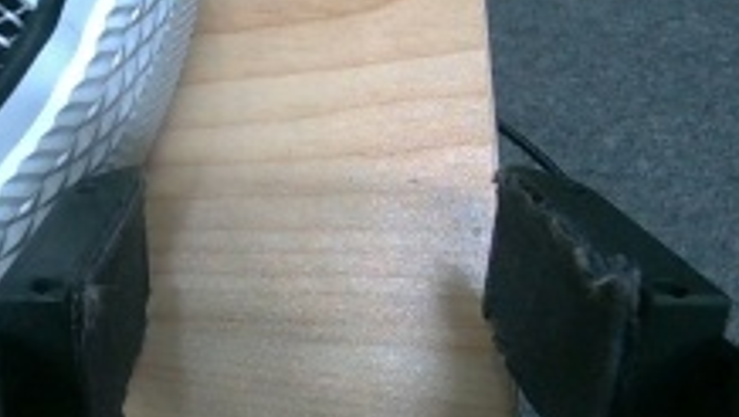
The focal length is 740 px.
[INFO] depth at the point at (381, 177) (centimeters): 13
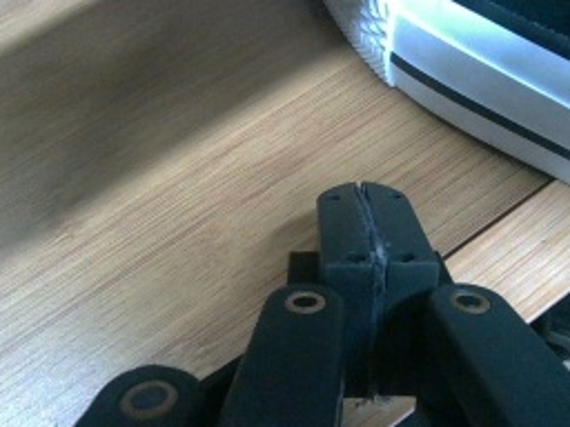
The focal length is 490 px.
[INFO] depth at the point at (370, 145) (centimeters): 13
